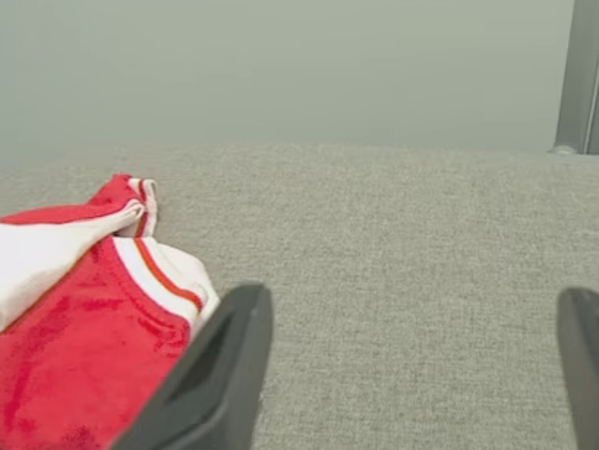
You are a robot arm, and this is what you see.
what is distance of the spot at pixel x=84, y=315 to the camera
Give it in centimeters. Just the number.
25.6

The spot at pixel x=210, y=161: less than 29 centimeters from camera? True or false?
False

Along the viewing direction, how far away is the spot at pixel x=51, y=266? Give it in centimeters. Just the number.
25.8

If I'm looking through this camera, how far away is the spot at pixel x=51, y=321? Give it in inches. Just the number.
9.8

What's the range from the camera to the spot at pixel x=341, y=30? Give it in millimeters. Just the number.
725

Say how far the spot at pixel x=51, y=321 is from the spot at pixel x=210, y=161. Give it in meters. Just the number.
0.214

